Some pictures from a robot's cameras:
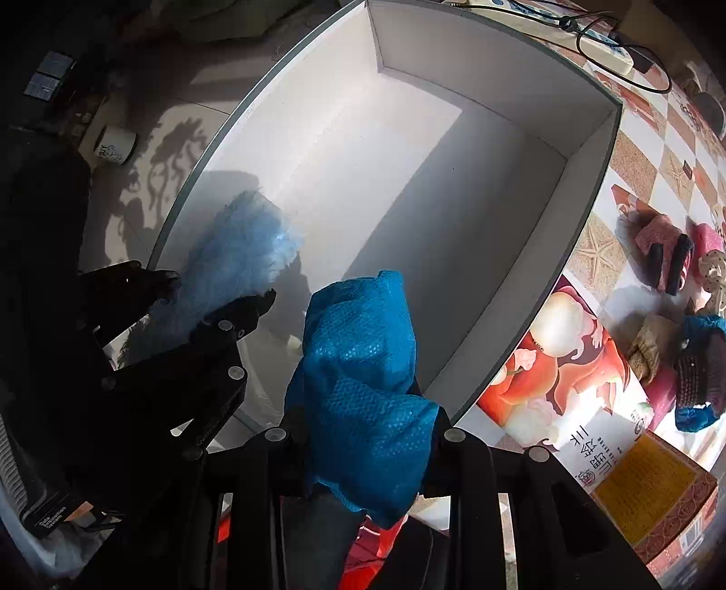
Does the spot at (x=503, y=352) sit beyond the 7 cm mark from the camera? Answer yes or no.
yes
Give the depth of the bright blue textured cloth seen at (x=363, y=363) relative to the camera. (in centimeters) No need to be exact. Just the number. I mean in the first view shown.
9
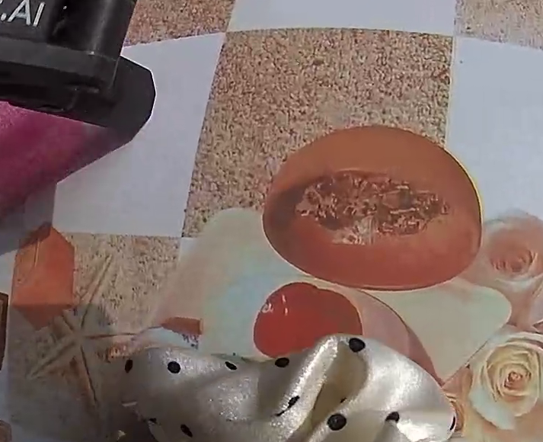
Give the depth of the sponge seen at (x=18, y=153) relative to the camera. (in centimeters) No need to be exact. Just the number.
13
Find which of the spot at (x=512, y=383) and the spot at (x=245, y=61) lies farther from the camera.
spot at (x=245, y=61)
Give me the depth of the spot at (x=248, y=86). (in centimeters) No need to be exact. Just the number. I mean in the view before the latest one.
86
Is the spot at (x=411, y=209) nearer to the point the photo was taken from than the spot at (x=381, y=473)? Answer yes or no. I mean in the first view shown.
no
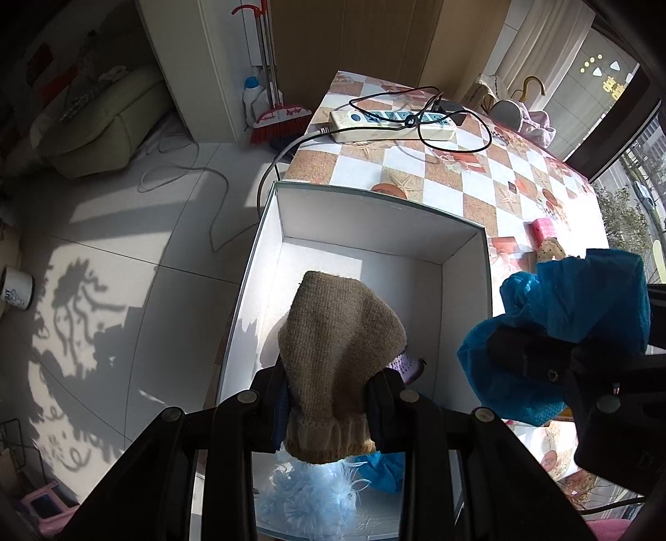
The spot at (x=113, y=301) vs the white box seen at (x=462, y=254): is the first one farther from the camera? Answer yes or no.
yes
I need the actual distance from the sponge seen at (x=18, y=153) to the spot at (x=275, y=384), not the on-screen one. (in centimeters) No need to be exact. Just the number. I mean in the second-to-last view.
11
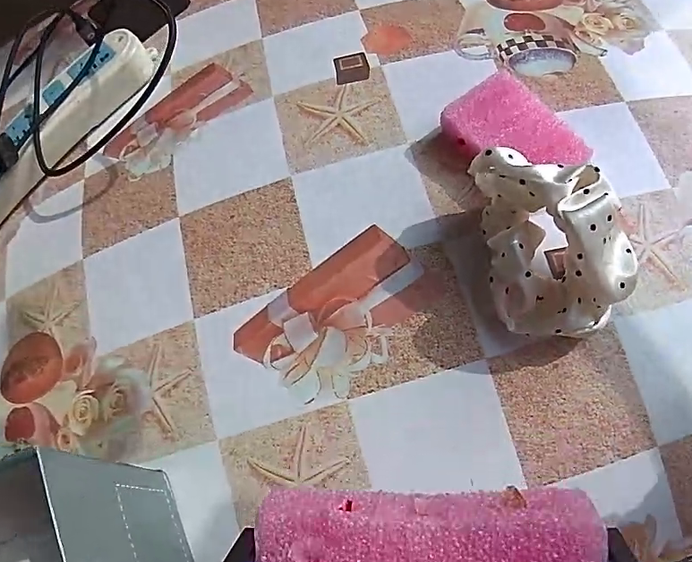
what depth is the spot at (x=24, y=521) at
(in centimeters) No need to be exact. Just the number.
23
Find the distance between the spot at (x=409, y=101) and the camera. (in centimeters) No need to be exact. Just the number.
30
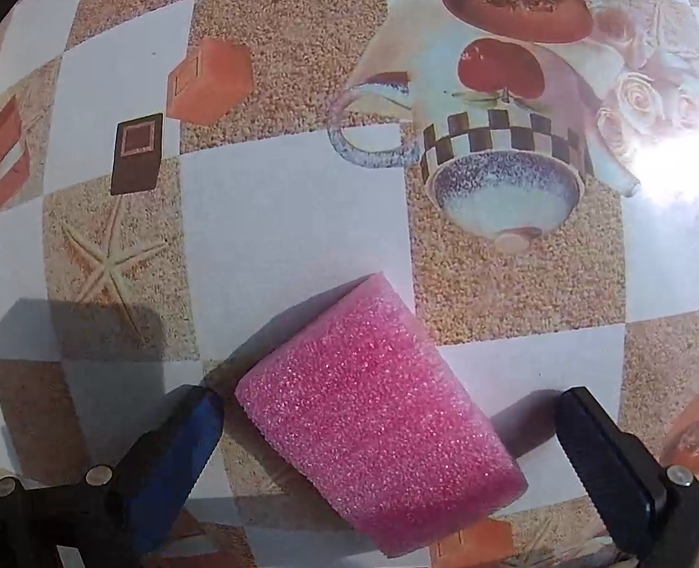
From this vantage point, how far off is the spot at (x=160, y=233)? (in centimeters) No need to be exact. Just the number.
11
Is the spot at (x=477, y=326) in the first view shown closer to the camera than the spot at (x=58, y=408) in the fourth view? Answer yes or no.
yes
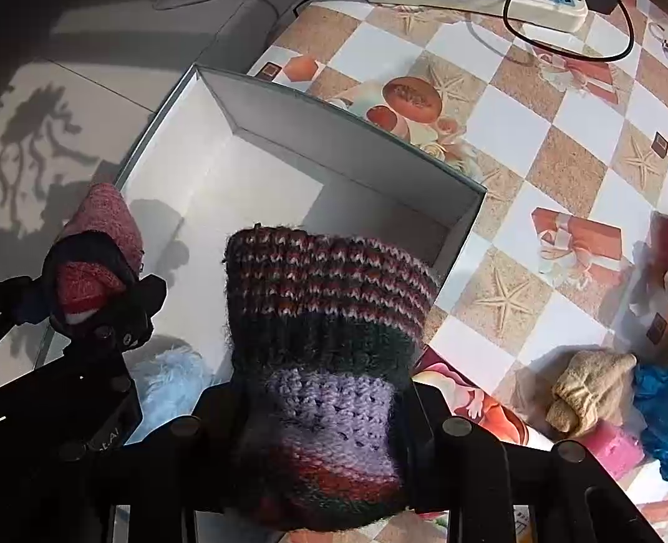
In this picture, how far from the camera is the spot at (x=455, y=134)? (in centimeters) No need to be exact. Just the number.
29
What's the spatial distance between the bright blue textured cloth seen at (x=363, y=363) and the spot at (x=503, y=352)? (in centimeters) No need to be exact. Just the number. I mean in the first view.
6
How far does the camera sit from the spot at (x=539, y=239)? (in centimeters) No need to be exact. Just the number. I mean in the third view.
32
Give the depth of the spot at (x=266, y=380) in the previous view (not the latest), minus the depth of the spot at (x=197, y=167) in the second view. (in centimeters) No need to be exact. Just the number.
-4
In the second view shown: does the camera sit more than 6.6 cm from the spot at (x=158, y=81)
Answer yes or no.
yes
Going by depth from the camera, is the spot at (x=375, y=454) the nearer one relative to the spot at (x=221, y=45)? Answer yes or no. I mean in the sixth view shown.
yes
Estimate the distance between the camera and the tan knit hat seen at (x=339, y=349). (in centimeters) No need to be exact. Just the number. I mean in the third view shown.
9
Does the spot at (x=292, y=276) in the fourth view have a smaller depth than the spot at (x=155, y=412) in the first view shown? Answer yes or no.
no
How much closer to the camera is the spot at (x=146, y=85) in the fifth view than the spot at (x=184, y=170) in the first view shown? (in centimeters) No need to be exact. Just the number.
84
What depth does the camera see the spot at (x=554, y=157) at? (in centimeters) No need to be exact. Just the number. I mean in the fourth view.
25
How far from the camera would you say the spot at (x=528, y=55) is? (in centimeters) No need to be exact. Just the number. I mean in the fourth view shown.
31
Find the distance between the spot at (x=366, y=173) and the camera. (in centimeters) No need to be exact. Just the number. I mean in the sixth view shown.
27
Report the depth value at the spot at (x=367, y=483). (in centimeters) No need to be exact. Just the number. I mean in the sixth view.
7
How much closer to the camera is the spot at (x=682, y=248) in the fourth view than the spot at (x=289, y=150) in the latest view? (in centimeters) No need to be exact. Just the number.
5
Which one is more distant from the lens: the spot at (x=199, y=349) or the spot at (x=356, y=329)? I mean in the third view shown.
spot at (x=199, y=349)
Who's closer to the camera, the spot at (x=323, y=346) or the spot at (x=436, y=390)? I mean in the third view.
spot at (x=323, y=346)
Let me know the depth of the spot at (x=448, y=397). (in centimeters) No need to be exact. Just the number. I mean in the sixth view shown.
21
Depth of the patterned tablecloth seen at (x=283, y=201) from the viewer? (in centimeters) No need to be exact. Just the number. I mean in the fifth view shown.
11
